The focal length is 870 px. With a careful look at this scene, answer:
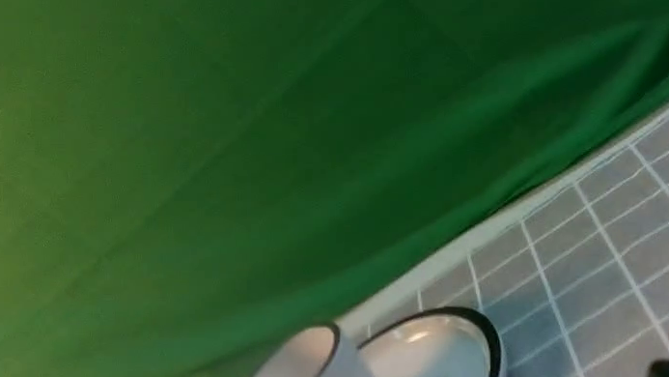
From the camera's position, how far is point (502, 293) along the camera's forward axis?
549 millimetres

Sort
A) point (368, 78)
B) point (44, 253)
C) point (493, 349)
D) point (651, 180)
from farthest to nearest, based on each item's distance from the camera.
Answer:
1. point (44, 253)
2. point (368, 78)
3. point (651, 180)
4. point (493, 349)

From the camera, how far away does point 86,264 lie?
2.420 feet

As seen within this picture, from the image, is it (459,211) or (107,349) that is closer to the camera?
(459,211)

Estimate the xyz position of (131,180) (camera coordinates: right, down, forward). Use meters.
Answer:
(-0.156, -0.006, 0.706)

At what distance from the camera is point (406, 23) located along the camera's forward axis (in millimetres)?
636

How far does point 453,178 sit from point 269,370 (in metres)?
0.24

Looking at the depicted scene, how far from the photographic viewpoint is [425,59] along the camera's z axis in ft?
2.12

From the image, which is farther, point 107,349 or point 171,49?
point 107,349

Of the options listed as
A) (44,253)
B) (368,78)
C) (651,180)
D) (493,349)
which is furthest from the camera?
(44,253)

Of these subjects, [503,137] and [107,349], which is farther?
[107,349]

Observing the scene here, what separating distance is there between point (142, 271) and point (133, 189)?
0.237 feet

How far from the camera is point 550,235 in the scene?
0.56 metres

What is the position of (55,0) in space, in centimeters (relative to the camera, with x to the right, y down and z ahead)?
(-19.3, -13.1, 64.4)

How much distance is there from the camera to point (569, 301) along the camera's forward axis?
1.611 feet

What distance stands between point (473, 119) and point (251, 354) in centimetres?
26.5

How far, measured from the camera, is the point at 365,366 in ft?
1.59

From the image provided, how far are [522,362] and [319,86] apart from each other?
278mm

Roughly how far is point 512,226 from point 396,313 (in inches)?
4.16

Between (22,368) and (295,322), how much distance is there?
9.40 inches

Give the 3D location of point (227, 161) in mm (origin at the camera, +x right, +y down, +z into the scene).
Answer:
(-83, -21, 696)

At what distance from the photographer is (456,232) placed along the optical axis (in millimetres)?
661

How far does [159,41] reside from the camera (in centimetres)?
65.5
